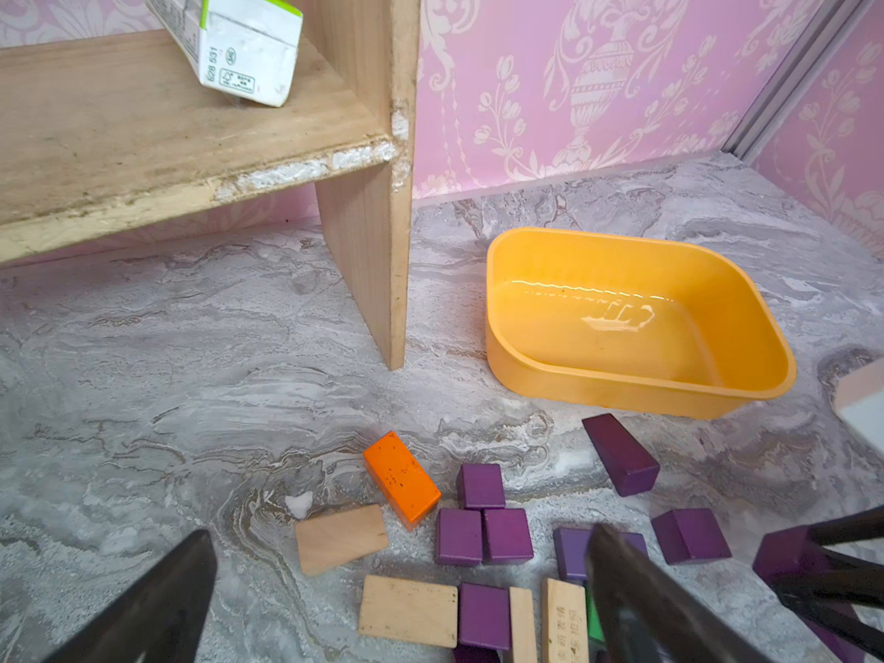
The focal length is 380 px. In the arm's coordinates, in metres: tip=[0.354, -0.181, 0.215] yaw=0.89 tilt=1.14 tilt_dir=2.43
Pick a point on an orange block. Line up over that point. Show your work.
Orange block: at (400, 477)
Spot straight below the gripper: (387, 607)
Gap right in the image ≈ 0.008 m
Gap up in the image ≈ 0.074 m
Image right, in the arm's axes = (cos(yaw), sin(yaw)) = (cos(0.89), sin(0.89)) = (0.629, 0.777)
Image up, in the arm's axes = (-sin(yaw), cos(yaw)) = (-0.777, 0.629)
Move = gap right * image right + gap up * image up = 0.008 * (0.629, 0.777) + 0.074 * (-0.777, 0.629) = (-0.052, 0.053) m
New position = tip + move = (0.354, -0.181) + (-0.052, 0.053) = (0.302, -0.128) m
Length of the move = sqrt((-0.052)^2 + 0.053^2) = 0.074 m
Lined up before the move (within 0.02 m)? 0.074 >= 0.02, so no
